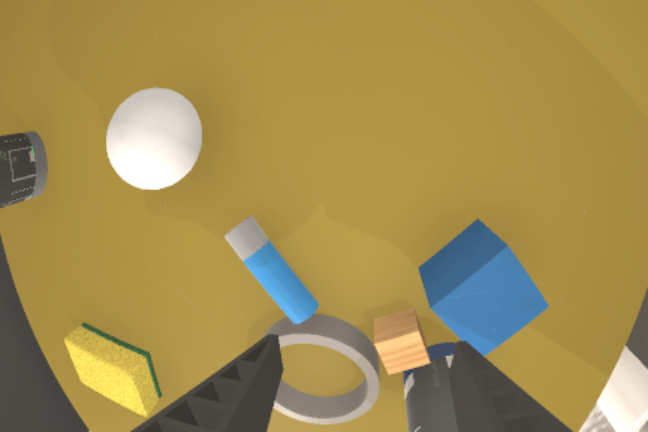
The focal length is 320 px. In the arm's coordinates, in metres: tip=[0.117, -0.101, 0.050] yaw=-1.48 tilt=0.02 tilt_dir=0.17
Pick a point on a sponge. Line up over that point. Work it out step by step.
Sponge: pixel (114, 368)
Spot straight below the gripper: (370, 264)
Offset right in the picture ~ -0.219 m
Offset up in the picture ~ -0.105 m
Picture right, in the arm's axes = (cos(yaw), sin(yaw)) = (cos(-1.48), sin(-1.48)) = (0.091, -0.996)
Picture up, in the arm's axes = (-sin(yaw), cos(yaw)) = (0.996, 0.091)
Move = offset right * picture right + offset up * picture up = -0.219 * (0.091, -0.996) + (-0.105) * (0.996, 0.091) = (-0.125, 0.209) m
Goal = tip + move = (0.117, -0.101) + (-0.125, 0.209) = (-0.008, 0.108) m
Length of the move = sqrt((-0.125)**2 + 0.209**2) = 0.244 m
Lined up before moving (within 0.02 m)? 0.244 >= 0.02, so no
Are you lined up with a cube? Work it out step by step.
Cube: pixel (481, 289)
Spot straight below the gripper: (370, 264)
Offset right in the picture ~ 0.054 m
Offset up in the picture ~ 0.009 m (as if seen from straight overhead; perspective puts the point's pixel below the landing spot)
Picture right, in the arm's axes = (cos(yaw), sin(yaw)) = (cos(-1.48), sin(-1.48)) = (0.091, -0.996)
Picture up, in the arm's axes = (-sin(yaw), cos(yaw)) = (0.996, 0.091)
Move = offset right * picture right + offset up * picture up = 0.054 * (0.091, -0.996) + 0.009 * (0.996, 0.091) = (0.014, -0.053) m
Goal = tip + move = (0.117, -0.101) + (0.014, -0.053) = (0.131, -0.154) m
Length of the move = sqrt(0.014**2 + (-0.053)**2) = 0.055 m
Lined up (within 0.02 m)? 0.055 >= 0.02, so no
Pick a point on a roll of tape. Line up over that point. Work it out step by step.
Roll of tape: pixel (341, 341)
Spot straight below the gripper: (370, 264)
Offset right in the picture ~ -0.016 m
Offset up in the picture ~ -0.043 m
Picture right, in the arm's axes = (cos(yaw), sin(yaw)) = (cos(-1.48), sin(-1.48)) = (0.091, -0.996)
Picture up, in the arm's axes = (-sin(yaw), cos(yaw)) = (0.996, 0.091)
Move = offset right * picture right + offset up * picture up = -0.016 * (0.091, -0.996) + (-0.043) * (0.996, 0.091) = (-0.044, 0.012) m
Goal = tip + move = (0.117, -0.101) + (-0.044, 0.012) = (0.073, -0.089) m
Length of the move = sqrt((-0.044)**2 + 0.012**2) = 0.046 m
Lined up before moving (within 0.02 m)? 0.046 >= 0.02, so no
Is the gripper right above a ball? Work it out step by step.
Ball: pixel (154, 138)
Spot straight below the gripper: (370, 264)
Offset right in the picture ~ -0.105 m
Offset up in the picture ~ 0.080 m
Picture right, in the arm's axes = (cos(yaw), sin(yaw)) = (cos(-1.48), sin(-1.48)) = (0.091, -0.996)
Picture up, in the arm's axes = (-sin(yaw), cos(yaw)) = (0.996, 0.091)
Move = offset right * picture right + offset up * picture up = -0.105 * (0.091, -0.996) + 0.080 * (0.996, 0.091) = (0.070, 0.112) m
Goal = tip + move = (0.117, -0.101) + (0.070, 0.112) = (0.187, 0.011) m
Length of the move = sqrt(0.070**2 + 0.112**2) = 0.132 m
Lined up (within 0.02 m)? 0.132 >= 0.02, so no
